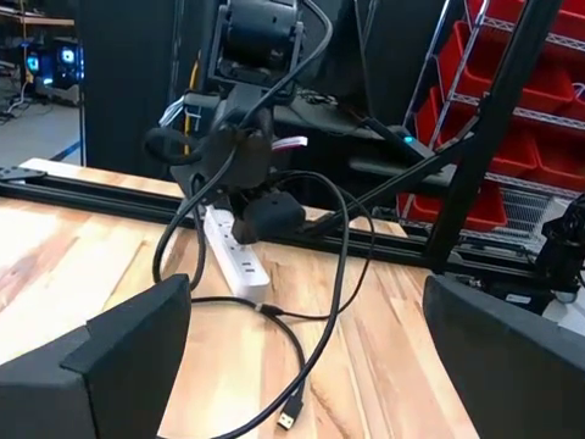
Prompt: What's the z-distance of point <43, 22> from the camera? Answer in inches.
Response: 142.8

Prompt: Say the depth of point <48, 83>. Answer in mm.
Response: 3904

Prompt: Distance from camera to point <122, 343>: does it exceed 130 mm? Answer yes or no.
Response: no

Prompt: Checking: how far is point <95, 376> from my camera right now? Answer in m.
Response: 0.059

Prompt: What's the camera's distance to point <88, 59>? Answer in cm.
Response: 225.9

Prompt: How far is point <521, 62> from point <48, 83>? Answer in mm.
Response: 4530

